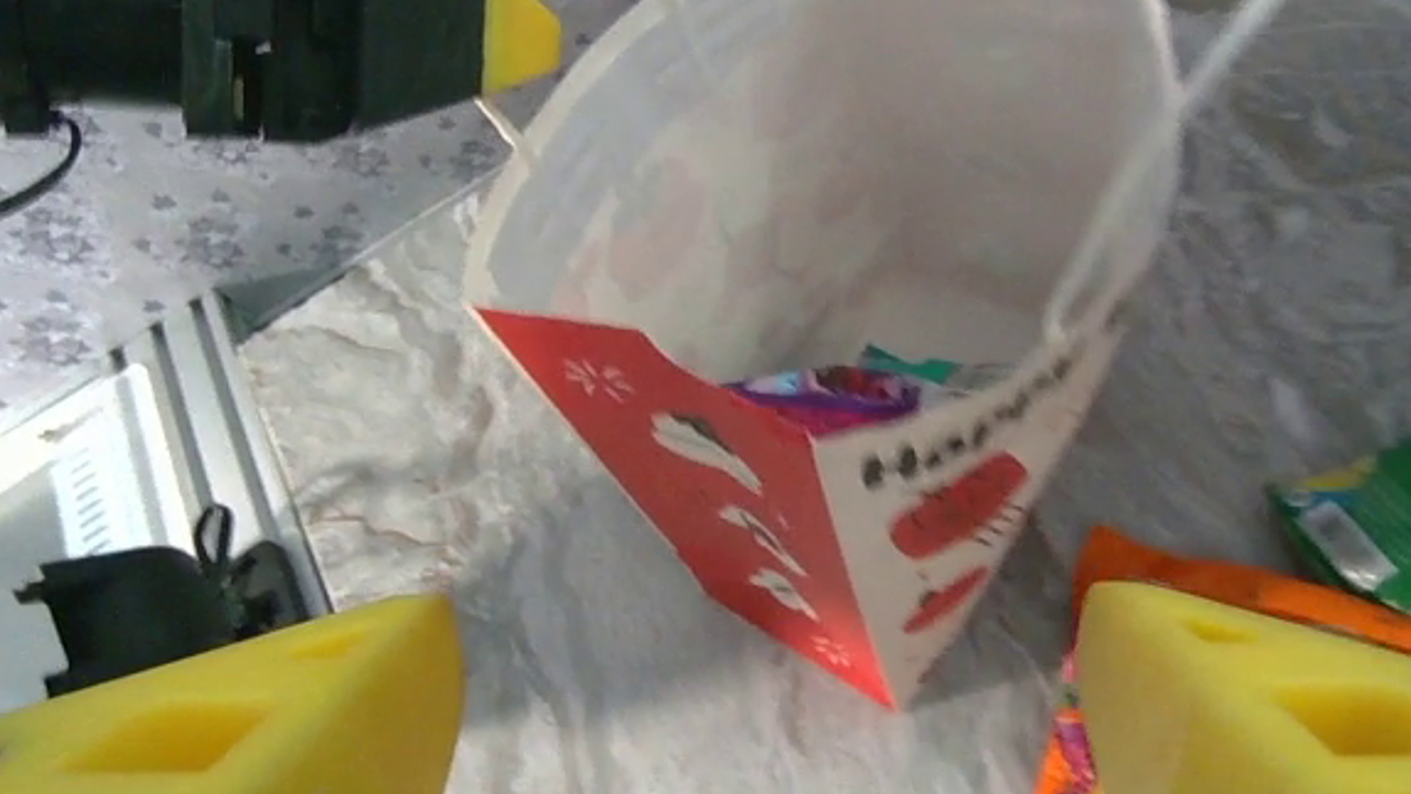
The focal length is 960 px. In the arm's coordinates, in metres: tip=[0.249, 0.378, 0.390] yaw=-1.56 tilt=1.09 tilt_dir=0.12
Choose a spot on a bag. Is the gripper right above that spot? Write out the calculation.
Bag: pixel (886, 124)
Spot straight below the gripper: below the picture
Offset right in the picture ≈ 0.013 m
Offset up in the picture ≈ 0.272 m
Picture right, in the arm's axes = (cos(yaw), sin(yaw)) = (cos(-1.56), sin(-1.56)) = (0.011, -1.000)
Picture up, in the arm's axes = (-sin(yaw), cos(yaw)) = (1.000, 0.011)
Move = offset right × picture right + offset up × picture up = 0.013 × (0.011, -1.000) + 0.272 × (1.000, 0.011) = (0.272, -0.010) m
Goal = tip + move = (0.249, 0.378) + (0.272, -0.010) = (0.521, 0.368) m
Length of the move = √(0.272² + (-0.010)²) = 0.272 m
Lined up (within 0.02 m)? 0.272 ≥ 0.02, so no
